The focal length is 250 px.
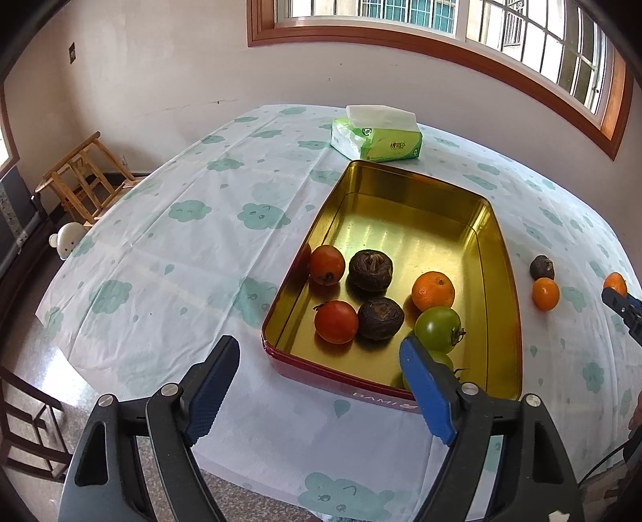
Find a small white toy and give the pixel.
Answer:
(66, 239)

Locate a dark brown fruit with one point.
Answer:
(542, 267)

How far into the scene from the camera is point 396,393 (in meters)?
0.119

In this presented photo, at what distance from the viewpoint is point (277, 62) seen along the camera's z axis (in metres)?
0.672

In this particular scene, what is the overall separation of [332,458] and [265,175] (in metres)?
0.345

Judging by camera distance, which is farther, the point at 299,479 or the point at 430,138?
the point at 430,138

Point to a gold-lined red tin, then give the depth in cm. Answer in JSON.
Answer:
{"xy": [405, 177], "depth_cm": 26.2}

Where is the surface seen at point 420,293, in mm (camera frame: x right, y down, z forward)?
(82, 17, 189)

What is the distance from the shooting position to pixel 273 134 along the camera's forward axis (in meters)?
0.445

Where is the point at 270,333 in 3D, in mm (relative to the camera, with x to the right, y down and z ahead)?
(-31, 39, 154)

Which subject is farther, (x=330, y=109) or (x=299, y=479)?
(x=330, y=109)

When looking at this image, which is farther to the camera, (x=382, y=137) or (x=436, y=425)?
(x=382, y=137)

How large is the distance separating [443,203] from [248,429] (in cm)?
30.7

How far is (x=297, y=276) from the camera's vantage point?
181 mm

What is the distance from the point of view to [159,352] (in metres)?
0.171

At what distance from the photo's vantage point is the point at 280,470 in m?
0.125

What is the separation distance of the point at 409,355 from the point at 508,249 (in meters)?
0.271

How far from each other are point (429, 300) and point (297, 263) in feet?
0.351

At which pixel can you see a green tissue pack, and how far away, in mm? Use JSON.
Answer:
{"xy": [376, 139], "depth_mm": 330}

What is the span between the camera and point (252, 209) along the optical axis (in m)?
0.284

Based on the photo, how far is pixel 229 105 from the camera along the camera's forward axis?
0.859m
